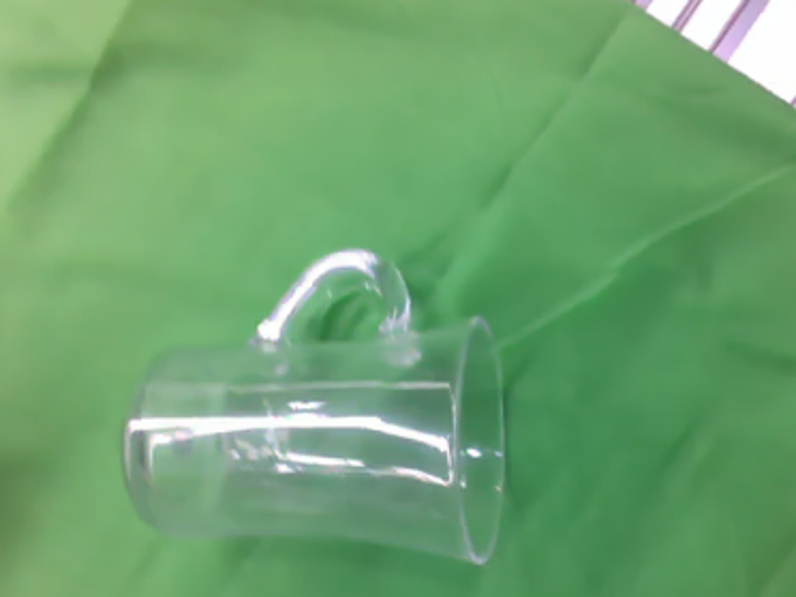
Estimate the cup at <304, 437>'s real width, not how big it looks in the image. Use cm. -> 14.3 cm
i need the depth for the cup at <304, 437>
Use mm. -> 338 mm
